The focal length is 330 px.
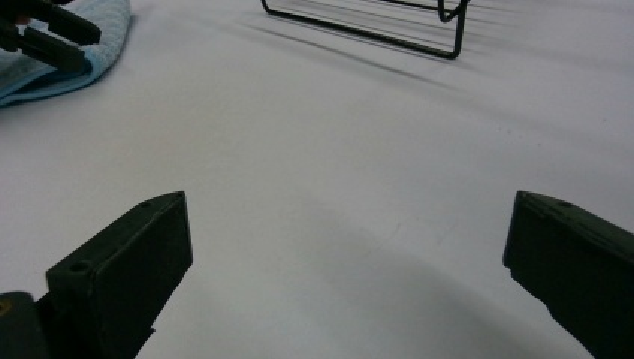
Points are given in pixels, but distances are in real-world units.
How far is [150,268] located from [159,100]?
0.231 metres

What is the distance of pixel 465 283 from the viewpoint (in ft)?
0.425

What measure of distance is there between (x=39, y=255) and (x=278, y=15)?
0.881 feet

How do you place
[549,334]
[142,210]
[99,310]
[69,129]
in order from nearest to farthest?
[99,310] < [142,210] < [549,334] < [69,129]

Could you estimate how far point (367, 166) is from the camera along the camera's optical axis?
6.96 inches

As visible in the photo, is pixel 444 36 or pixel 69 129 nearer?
pixel 444 36

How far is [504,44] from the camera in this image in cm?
21.5

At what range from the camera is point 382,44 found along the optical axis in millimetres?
246

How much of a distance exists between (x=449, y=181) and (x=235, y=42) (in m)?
0.235

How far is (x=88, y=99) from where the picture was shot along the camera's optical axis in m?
0.295

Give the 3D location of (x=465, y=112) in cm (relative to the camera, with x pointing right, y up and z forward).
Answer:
(8.5, 3.8, 18.5)

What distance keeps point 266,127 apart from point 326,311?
0.411 ft

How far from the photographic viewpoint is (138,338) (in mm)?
68

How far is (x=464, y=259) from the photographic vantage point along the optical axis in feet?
0.445

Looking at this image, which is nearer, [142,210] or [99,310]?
[99,310]

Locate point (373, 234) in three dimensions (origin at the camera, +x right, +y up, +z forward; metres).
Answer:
(0.026, -0.026, 0.152)

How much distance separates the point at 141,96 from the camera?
27.8 cm
